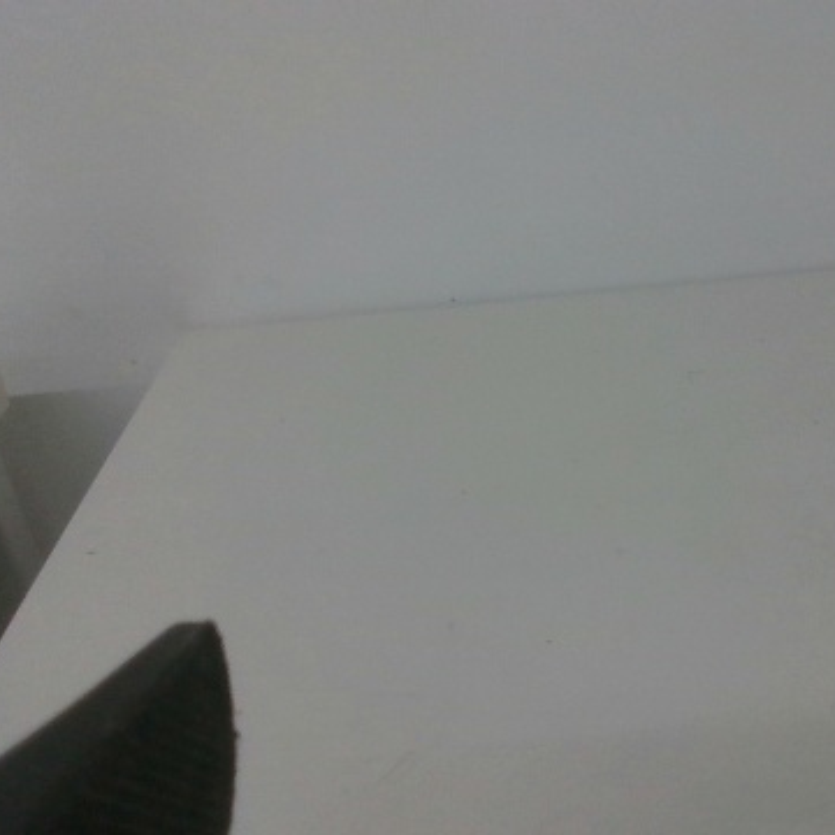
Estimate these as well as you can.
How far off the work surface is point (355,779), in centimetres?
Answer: 0.0 centimeters.
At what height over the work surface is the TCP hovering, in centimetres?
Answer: 16.1 centimeters.
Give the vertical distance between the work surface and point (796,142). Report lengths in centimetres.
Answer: 8.3 centimeters.
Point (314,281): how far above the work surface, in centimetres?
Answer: 2.9 centimeters.
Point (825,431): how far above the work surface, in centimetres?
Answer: 0.0 centimeters.
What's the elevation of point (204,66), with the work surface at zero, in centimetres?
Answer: 15.7 centimeters.
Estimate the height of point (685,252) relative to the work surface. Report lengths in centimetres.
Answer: 2.4 centimeters.
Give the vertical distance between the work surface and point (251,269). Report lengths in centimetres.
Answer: 4.0 centimeters.
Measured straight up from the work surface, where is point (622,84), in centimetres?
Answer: 12.5 centimeters.
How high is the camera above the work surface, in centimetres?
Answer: 24.5 centimeters.
